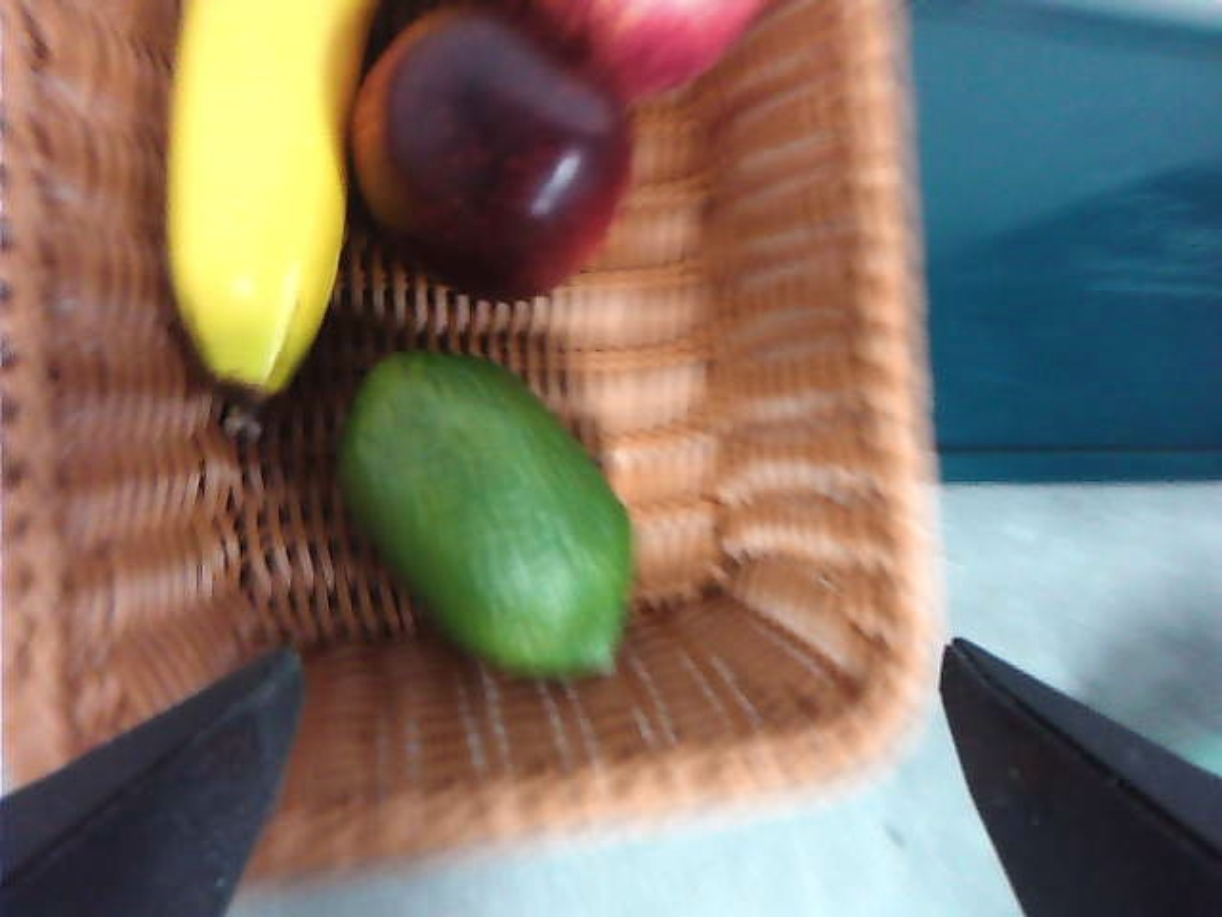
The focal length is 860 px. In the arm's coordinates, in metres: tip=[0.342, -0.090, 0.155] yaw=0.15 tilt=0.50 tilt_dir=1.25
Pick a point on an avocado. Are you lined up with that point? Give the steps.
Avocado: at (487, 512)
Spot straight below the gripper: (550, 617)
Offset right in the picture ≈ -0.015 m
Offset up in the picture ≈ 0.023 m
Picture right, in the arm's axes = (cos(yaw), sin(yaw)) = (cos(0.15), sin(0.15)) = (0.989, 0.149)
Picture up, in the arm's axes = (-sin(yaw), cos(yaw)) = (-0.149, 0.989)
Move = offset right × picture right + offset up × picture up = -0.015 × (0.989, 0.149) + 0.023 × (-0.149, 0.989) = (-0.018, 0.021) m
Goal = tip + move = (0.342, -0.090) + (-0.018, 0.021) = (0.324, -0.069) m
Distance to move = √((-0.018)² + 0.021²) = 0.028 m
Lined up (within 0.02 m)? 0.028 ≥ 0.02, so no
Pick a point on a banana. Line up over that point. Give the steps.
Banana: at (258, 172)
Spot straight below the gripper: (550, 617)
Offset right in the picture ≈ -0.065 m
Offset up in the picture ≈ 0.099 m
Picture right, in the arm's axes = (cos(yaw), sin(yaw)) = (cos(0.15), sin(0.15)) = (0.989, 0.149)
Picture up, in the arm's axes = (-sin(yaw), cos(yaw)) = (-0.149, 0.989)
Move = offset right × picture right + offset up × picture up = -0.065 × (0.989, 0.149) + 0.099 × (-0.149, 0.989) = (-0.079, 0.088) m
Goal = tip + move = (0.342, -0.090) + (-0.079, 0.088) = (0.263, -0.002) m
Distance to move = √((-0.079)² + 0.088²) = 0.118 m
Lined up to begin with (within 0.02 m)? 0.118 ≥ 0.02, so no
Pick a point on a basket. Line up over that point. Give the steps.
Basket: at (764, 480)
Spot straight below the gripper: (550, 617)
Offset right in the picture ≈ 0.063 m
Offset up in the picture ≈ 0.033 m
Picture right, in the arm's axes = (cos(yaw), sin(yaw)) = (cos(0.15), sin(0.15)) = (0.989, 0.149)
Picture up, in the arm's axes = (-sin(yaw), cos(yaw)) = (-0.149, 0.989)
Move = offset right × picture right + offset up × picture up = 0.063 × (0.989, 0.149) + 0.033 × (-0.149, 0.989) = (0.057, 0.042) m
Goal = tip + move = (0.342, -0.090) + (0.057, 0.042) = (0.399, -0.048) m
Distance to move = √(0.057² + 0.042²) = 0.071 m
Lined up to begin with (within 0.02 m)? 0.071 ≥ 0.02, so no
